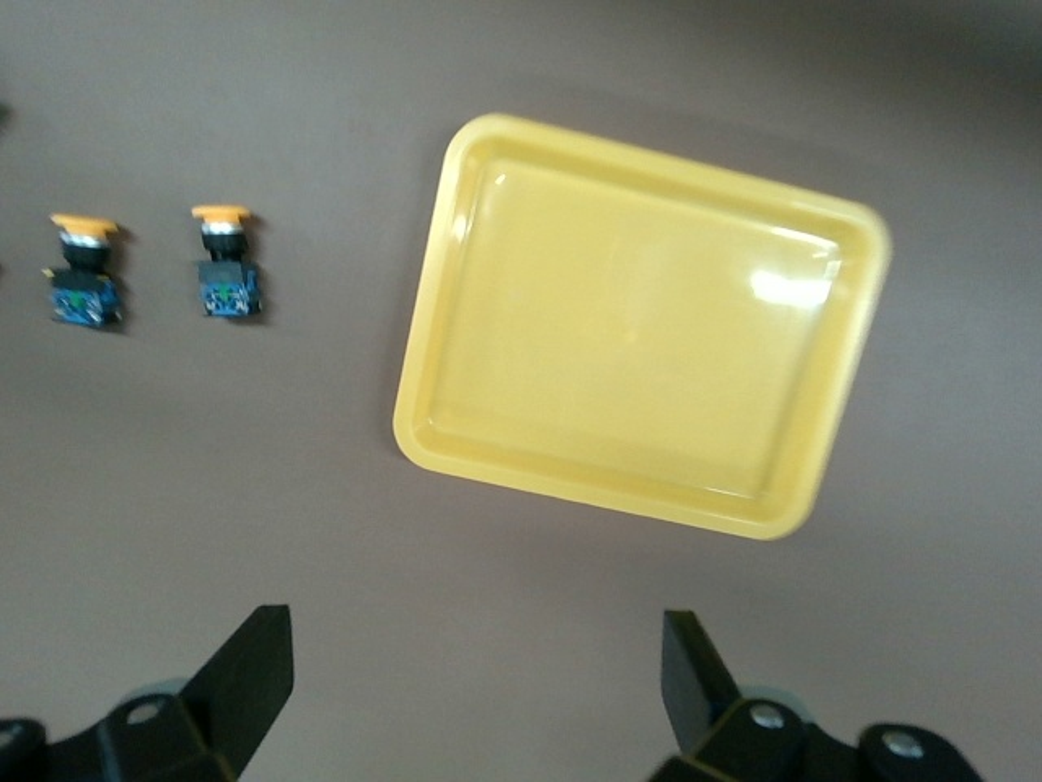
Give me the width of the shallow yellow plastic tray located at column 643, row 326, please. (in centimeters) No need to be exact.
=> I'd estimate 34 centimeters.
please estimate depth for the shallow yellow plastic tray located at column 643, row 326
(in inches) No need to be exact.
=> That's 19 inches.
